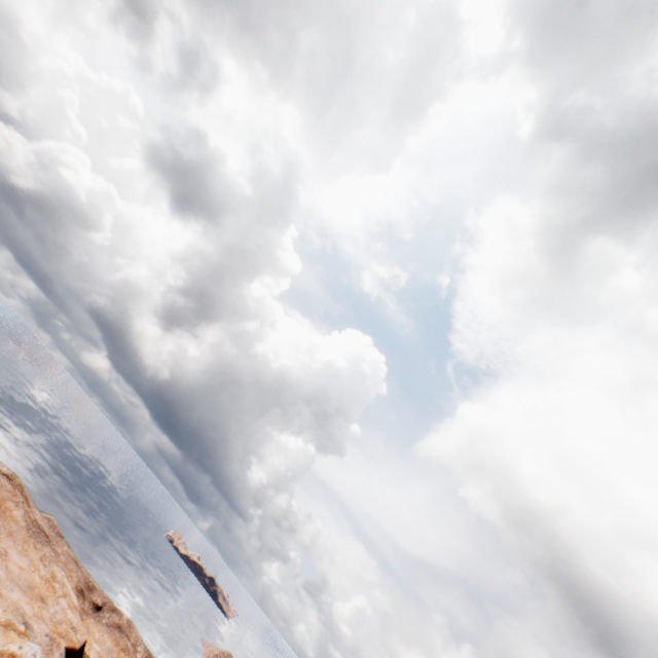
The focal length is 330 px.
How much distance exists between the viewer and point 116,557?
78688mm

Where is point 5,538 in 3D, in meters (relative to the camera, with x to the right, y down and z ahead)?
(-24.20, 15.66, 24.62)

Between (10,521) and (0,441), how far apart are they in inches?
2339

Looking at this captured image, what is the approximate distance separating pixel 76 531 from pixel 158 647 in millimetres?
28441

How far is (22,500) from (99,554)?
5860 centimetres

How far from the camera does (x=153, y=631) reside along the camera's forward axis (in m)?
67.8

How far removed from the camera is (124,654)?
34.3 metres

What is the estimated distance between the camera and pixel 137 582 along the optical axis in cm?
7912

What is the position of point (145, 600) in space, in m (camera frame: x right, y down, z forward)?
(-42.05, 62.30, 75.38)

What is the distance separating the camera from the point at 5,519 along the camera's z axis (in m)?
25.4

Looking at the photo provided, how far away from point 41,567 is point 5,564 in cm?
534

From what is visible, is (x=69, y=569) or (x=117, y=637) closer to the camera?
(x=69, y=569)

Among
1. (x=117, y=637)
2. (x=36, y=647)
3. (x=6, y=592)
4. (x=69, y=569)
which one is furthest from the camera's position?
(x=117, y=637)

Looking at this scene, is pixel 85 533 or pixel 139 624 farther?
pixel 85 533

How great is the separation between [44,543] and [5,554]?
6.83 metres

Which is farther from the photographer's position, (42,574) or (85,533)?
(85,533)

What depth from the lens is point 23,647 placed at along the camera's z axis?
58.6 feet

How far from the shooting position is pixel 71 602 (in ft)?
91.3

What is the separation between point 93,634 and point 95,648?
4.33 feet

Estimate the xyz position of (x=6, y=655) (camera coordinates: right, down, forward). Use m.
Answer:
(-16.65, 16.87, 17.00)

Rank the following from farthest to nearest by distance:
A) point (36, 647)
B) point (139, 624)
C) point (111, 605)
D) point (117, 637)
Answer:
point (139, 624) → point (111, 605) → point (117, 637) → point (36, 647)

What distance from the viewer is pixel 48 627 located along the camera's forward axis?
23.0m

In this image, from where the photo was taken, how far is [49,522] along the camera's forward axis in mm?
33594
